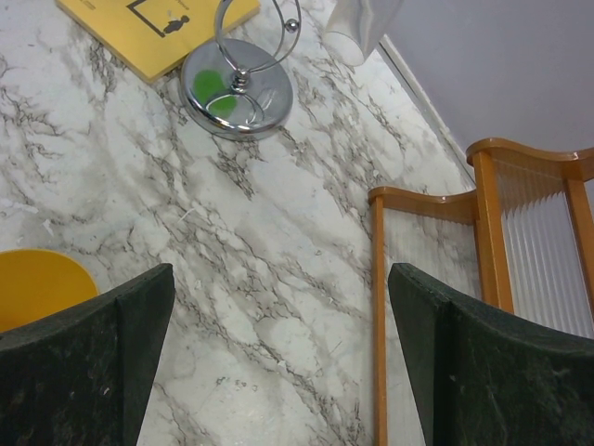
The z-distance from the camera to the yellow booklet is 45.2 cm.
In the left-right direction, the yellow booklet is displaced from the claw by 17.1 cm to the left.
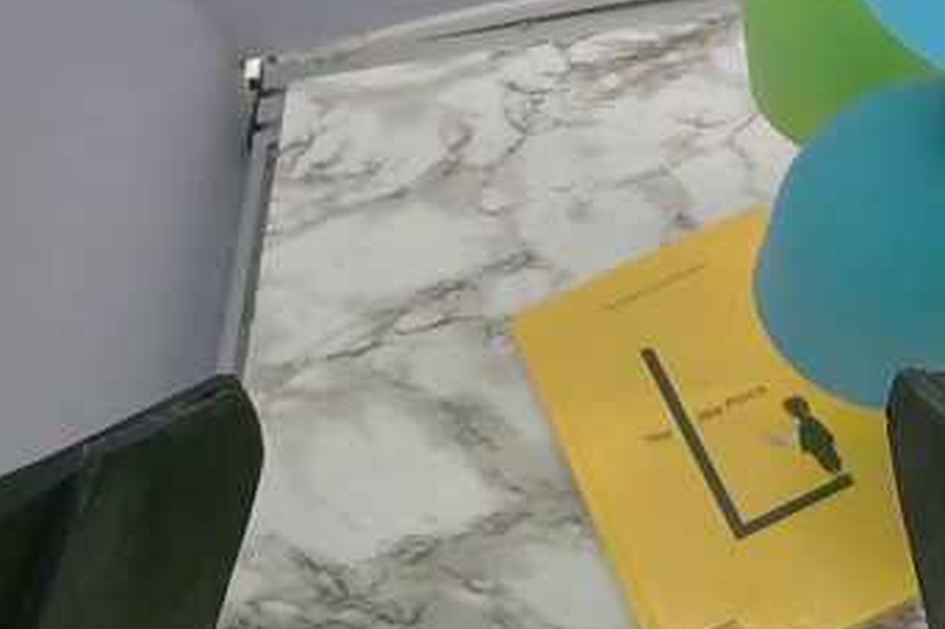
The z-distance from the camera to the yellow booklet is 49.9 cm.
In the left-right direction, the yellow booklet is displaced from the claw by 6.2 cm to the right.
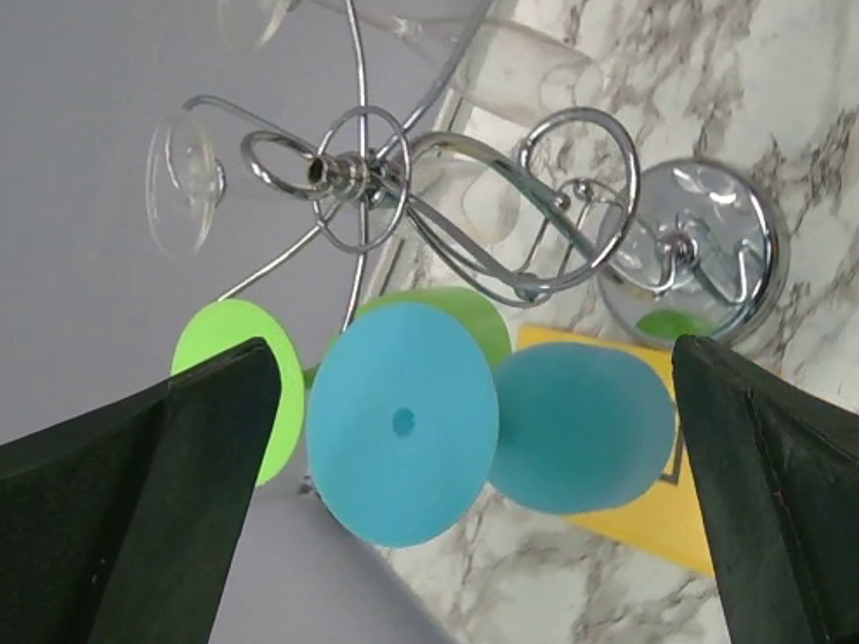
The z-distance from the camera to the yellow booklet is 49.6 cm.
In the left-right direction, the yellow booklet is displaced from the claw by 12.1 cm to the right.
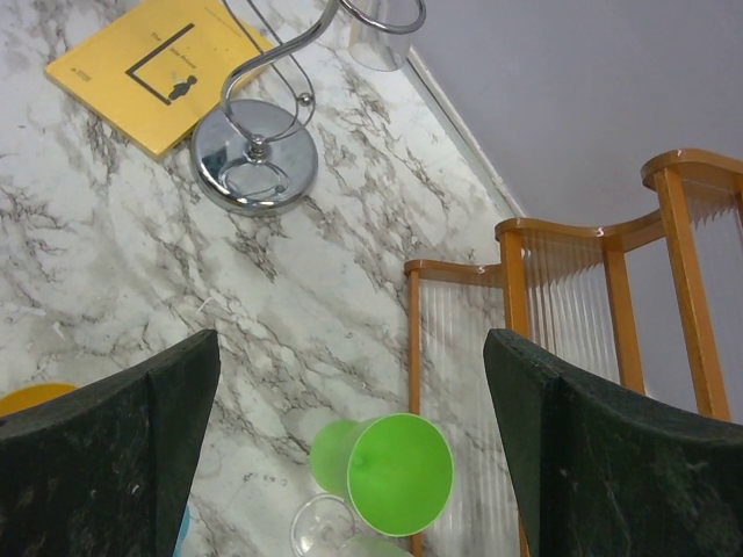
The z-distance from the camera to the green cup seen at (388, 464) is 41.4 cm.
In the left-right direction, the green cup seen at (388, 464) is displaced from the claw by 2.1 cm to the right.
